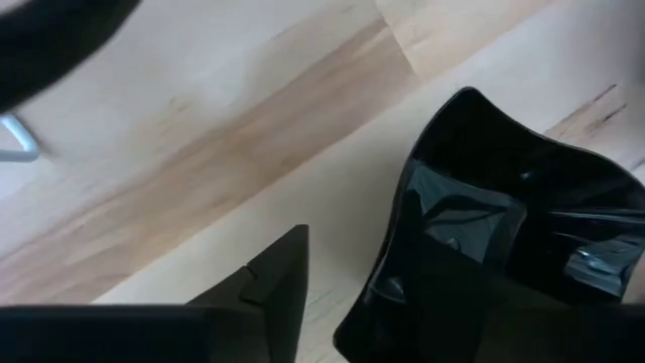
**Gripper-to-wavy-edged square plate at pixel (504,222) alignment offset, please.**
4.9 cm right; 0.7 cm up

